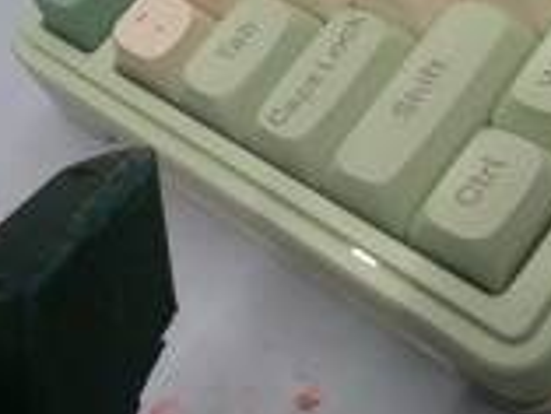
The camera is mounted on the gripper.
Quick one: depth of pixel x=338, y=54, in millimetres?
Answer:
approximately 134mm
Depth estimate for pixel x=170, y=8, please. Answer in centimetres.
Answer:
approximately 15.3cm
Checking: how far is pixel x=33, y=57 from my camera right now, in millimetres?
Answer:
approximately 177mm
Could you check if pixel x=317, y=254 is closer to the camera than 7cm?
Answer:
nope
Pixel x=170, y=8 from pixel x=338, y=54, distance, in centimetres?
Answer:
approximately 3.8cm
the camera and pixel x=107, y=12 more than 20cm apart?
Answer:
nope
